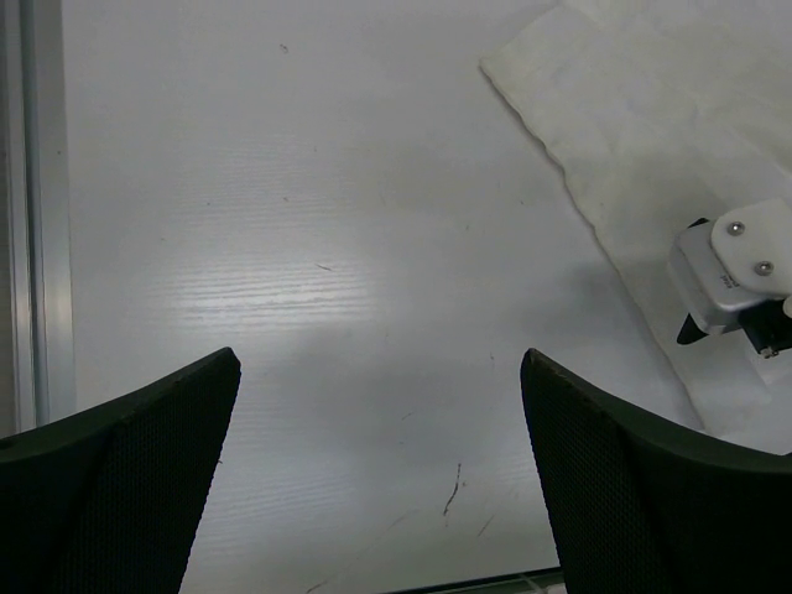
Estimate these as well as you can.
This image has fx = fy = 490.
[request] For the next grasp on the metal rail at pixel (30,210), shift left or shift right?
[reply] Left
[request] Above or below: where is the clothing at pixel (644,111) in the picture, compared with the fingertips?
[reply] Above
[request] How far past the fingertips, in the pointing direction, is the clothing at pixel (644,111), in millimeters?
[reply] 306 millimeters
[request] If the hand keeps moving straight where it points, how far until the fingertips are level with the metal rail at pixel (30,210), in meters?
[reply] 0.183 meters
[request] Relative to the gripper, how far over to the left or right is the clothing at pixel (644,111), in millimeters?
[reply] Right: 215 millimeters
